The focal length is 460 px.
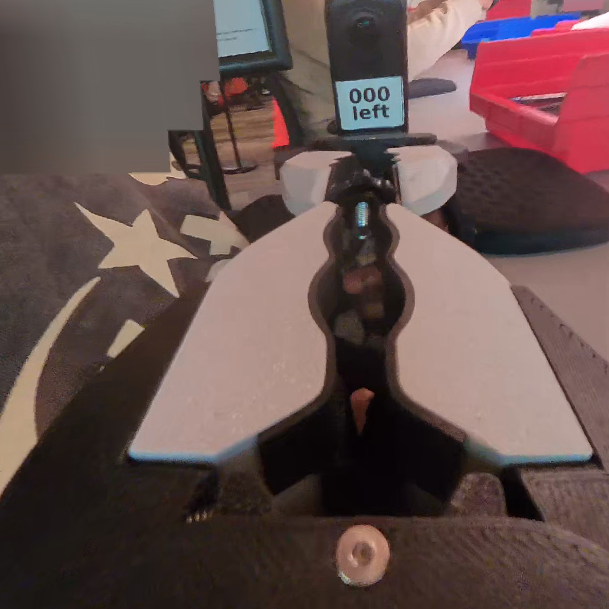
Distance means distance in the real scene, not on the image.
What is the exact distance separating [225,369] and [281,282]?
0.078 ft

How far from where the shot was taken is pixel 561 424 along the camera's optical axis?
6.7cm

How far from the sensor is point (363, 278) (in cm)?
23.0

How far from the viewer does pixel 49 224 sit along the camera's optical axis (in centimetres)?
19.8

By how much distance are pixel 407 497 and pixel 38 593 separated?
0.128m

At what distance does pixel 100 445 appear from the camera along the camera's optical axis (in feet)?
0.237

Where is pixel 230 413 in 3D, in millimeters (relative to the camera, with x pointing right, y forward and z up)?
(-10, 74, -15)

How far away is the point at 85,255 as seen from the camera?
0.202 m

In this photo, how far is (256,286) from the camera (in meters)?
0.097

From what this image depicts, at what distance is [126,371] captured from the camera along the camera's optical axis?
8.2 cm

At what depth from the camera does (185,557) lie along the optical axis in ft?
0.184

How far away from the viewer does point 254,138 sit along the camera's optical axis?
3486 mm

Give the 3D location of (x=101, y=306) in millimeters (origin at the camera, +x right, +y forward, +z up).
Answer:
(-78, 196, 2)

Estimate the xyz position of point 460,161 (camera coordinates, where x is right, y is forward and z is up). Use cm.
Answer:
(6.8, 18.7, 6.3)

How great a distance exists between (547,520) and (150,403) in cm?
5.8
